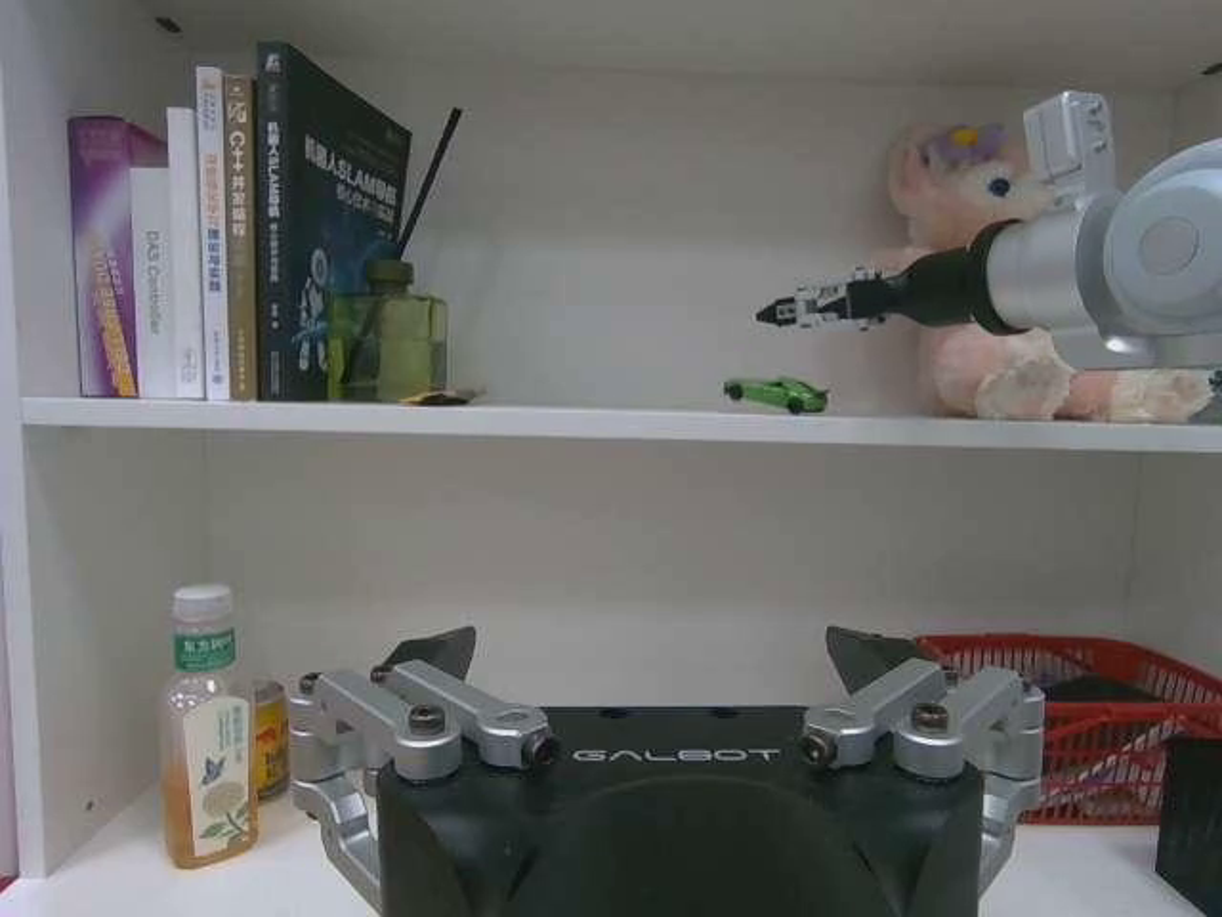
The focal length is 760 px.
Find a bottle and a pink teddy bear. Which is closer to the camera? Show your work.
Bottle: pixel (210, 801), depth ≈ 55.2 cm
Pink teddy bear: pixel (961, 180), depth ≈ 66.1 cm
Depths: 55.2 < 66.1
Closer: bottle
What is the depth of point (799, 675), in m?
0.787
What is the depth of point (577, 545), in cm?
76.6
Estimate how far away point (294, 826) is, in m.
0.611
